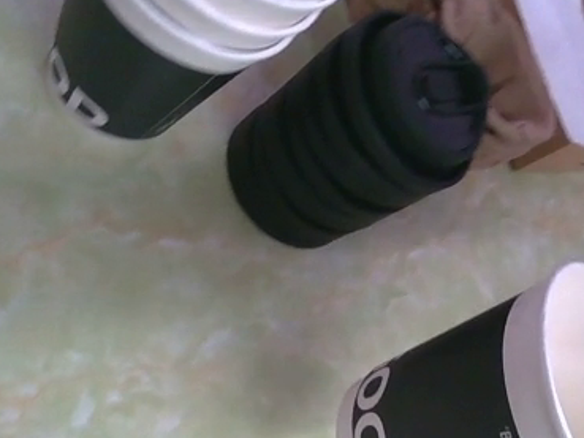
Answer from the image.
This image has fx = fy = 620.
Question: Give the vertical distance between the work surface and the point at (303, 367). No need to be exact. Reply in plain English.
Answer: Relative to the work surface, the height of the point at (303, 367) is 0.00 meters.

